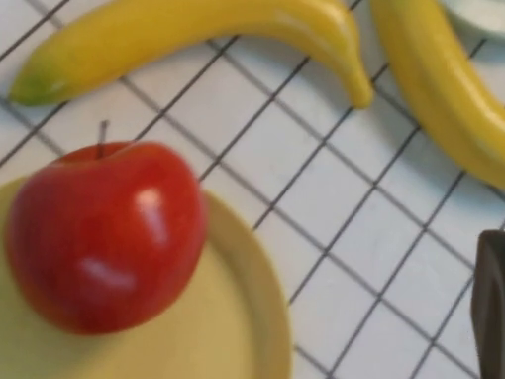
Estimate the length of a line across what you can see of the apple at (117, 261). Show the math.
Real size ≈ 7.9 cm
Endpoints: (77, 151), (140, 324)
Size in the image = √((140 - 77)² + (324 - 151)²) = 184 px
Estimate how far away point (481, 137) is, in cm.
33.7
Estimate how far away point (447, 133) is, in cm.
34.4
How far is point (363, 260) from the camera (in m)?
0.339
